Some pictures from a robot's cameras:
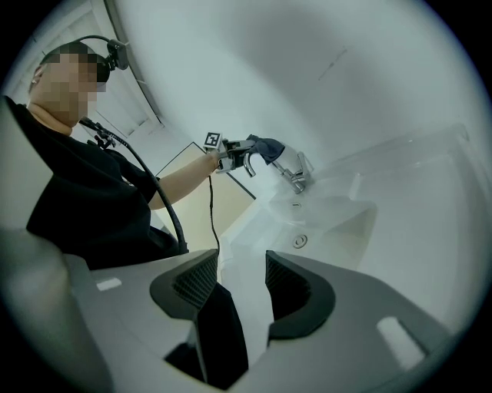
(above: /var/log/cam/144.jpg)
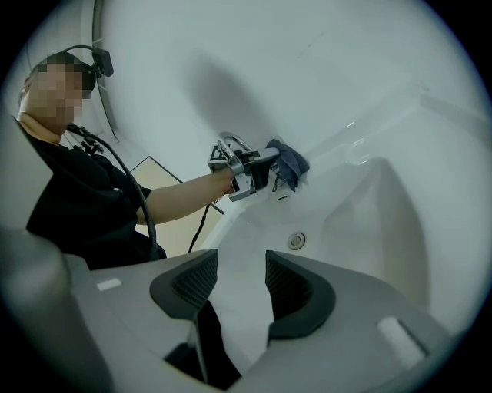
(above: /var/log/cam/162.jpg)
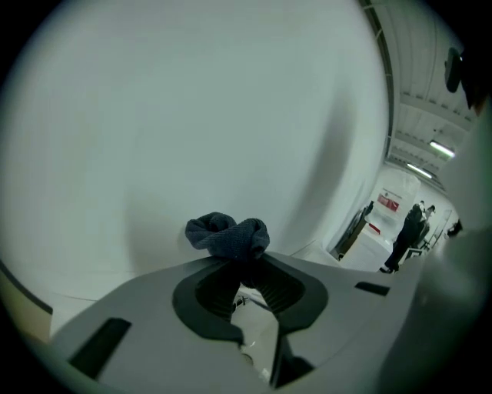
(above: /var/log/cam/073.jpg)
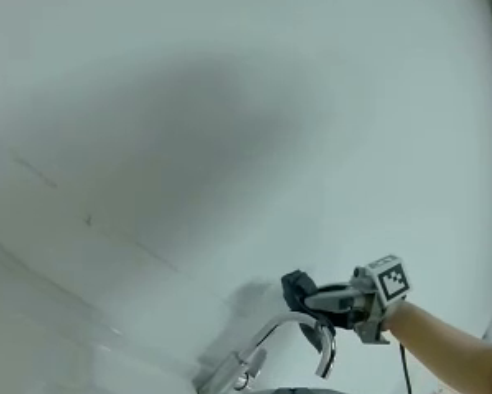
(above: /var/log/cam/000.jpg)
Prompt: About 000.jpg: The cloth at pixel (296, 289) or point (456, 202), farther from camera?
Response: Point (456, 202).

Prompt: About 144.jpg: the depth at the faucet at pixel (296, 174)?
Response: 41.4 cm.

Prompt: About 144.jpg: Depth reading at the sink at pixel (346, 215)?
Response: 25.7 cm.

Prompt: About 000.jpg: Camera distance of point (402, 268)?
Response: 36.5 cm.

